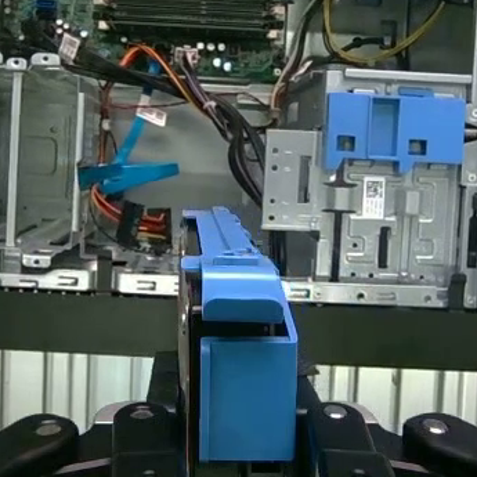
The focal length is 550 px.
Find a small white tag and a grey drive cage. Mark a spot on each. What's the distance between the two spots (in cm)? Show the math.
Small white tag: pixel (369, 192), depth ≈ 33.1 cm
Grey drive cage: pixel (404, 234), depth ≈ 33.3 cm
Difference in the image plane ≈ 3.4 cm
Depth difference = 33.3 − 33.1 = 0.2 cm
Distance = √(difference in the image plane² + depth difference²) = √(3.4² + 0.2²) = 3.4 cm
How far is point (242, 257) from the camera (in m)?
0.135
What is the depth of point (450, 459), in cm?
10.3
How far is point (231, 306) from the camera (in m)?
0.115
